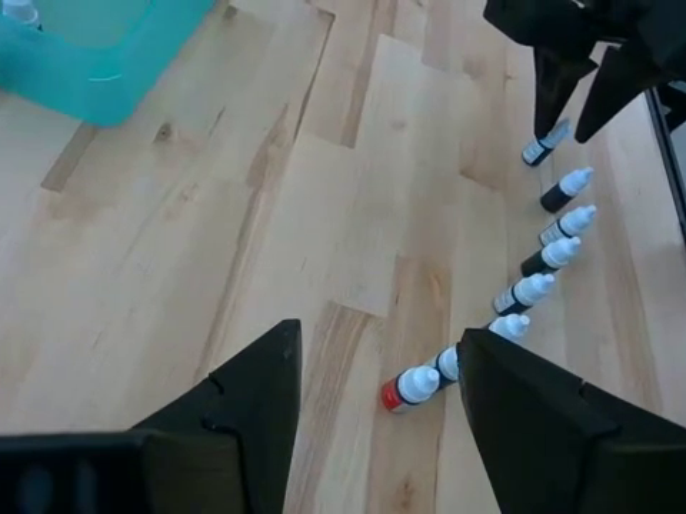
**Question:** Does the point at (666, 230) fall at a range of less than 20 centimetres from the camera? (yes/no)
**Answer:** no

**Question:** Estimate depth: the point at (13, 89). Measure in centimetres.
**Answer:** The point at (13, 89) sits about 28.2 centimetres away.

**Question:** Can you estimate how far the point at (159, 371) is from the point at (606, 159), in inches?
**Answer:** They're about 17.1 inches apart.

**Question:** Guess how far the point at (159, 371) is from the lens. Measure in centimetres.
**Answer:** Estimated at 23.6 centimetres.

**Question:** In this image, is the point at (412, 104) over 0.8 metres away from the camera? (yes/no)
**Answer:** no

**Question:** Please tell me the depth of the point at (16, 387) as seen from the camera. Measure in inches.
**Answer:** The camera is 8.4 inches from the point at (16, 387).

